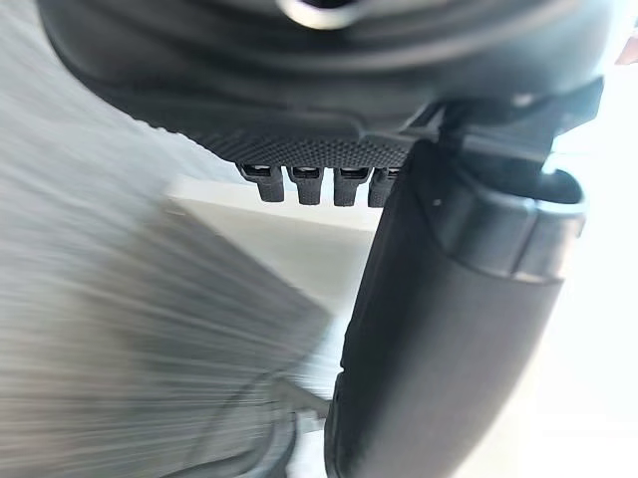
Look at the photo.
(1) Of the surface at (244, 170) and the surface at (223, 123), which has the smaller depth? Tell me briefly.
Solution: Pretty sure it's the surface at (223, 123).
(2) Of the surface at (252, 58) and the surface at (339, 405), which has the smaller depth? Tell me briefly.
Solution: Pretty sure it's the surface at (252, 58).
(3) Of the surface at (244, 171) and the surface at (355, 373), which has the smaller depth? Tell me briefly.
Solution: Pretty sure it's the surface at (355, 373).
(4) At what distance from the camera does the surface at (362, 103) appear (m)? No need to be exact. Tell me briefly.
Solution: 0.04 m, roughly.
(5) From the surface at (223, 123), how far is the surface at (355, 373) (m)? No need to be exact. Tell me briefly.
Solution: Roughly 0.05 m.
